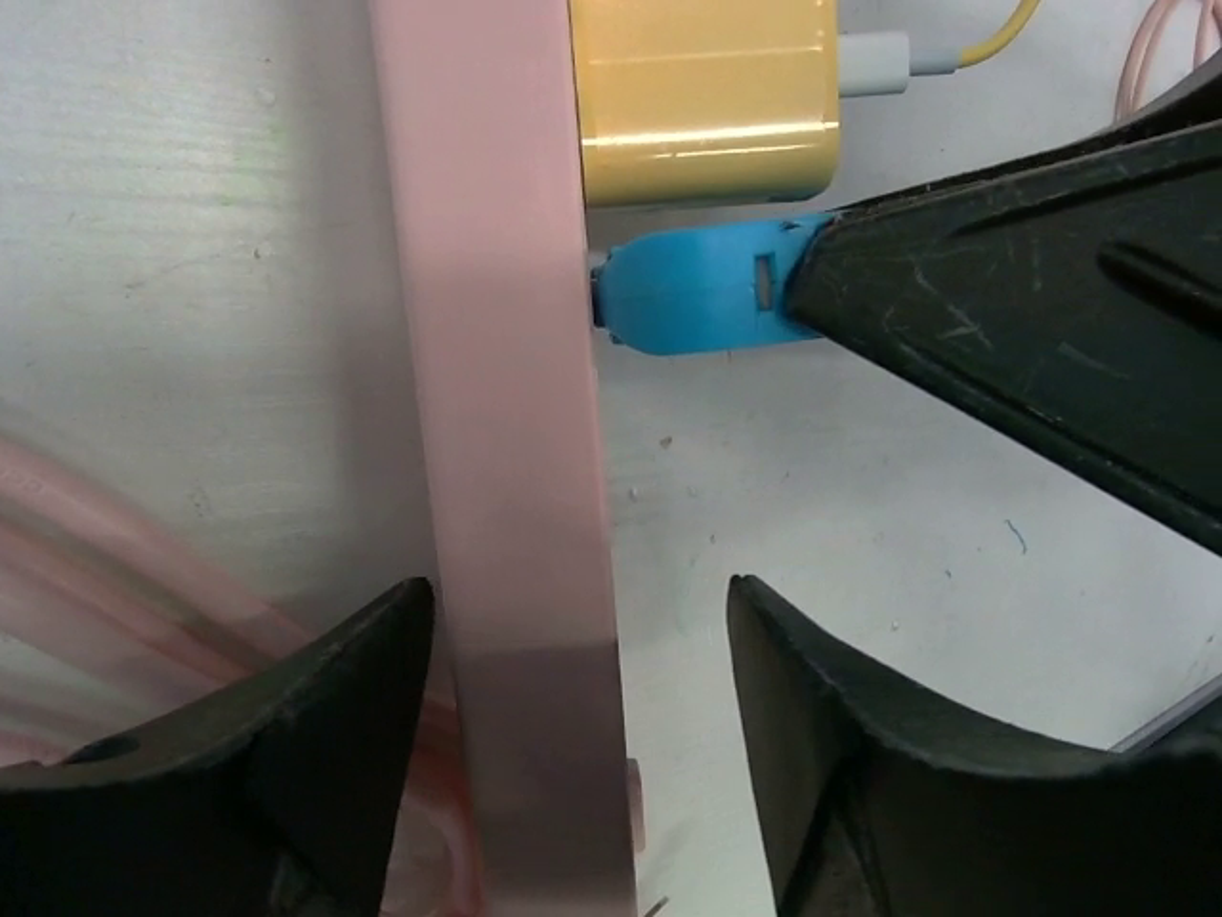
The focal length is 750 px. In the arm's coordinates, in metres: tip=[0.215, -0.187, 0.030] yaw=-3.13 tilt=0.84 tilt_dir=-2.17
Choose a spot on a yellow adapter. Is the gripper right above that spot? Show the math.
Yellow adapter: at (707, 100)
Going straight down, the gripper lands at: (531, 557)
Offset right in the picture ≈ 0.004 m
Offset up in the picture ≈ 0.084 m
Picture right, in the arm's axes = (cos(yaw), sin(yaw)) = (cos(-3.13), sin(-3.13)) = (-1.000, -0.012)
Picture up, in the arm's axes = (-sin(yaw), cos(yaw)) = (0.012, -1.000)
Move = offset right · picture right + offset up · picture up = 0.004 · (-1.000, -0.012) + 0.084 · (0.012, -1.000) = (-0.003, -0.084) m
Target = tip + move = (0.215, -0.187) + (-0.003, -0.084) = (0.212, -0.271) m
Distance to move = √((-0.003)² + (-0.084)²) = 0.084 m
Lined up (within 0.02 m)? 0.084 ≥ 0.02, so no
